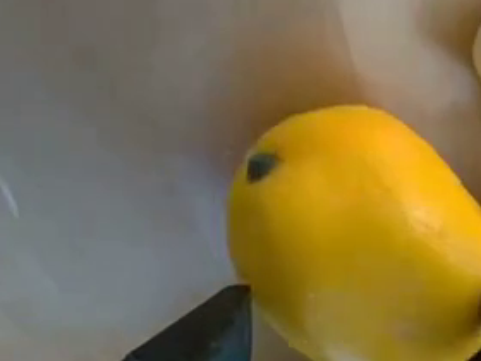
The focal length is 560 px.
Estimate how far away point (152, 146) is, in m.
0.118
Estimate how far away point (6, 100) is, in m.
0.105
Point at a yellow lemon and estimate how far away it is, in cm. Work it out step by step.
Location: (368, 250)
Endpoints: (257, 143), (471, 357)
Span in pixels = √((471 - 257)² + (357 - 143)²) = 303 px
Actual span ≈ 6.0 cm
Distance = focal length × actual span / span in pixels = 560 × 6.0 / 303 = 11.1 cm
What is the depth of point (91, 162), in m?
0.117
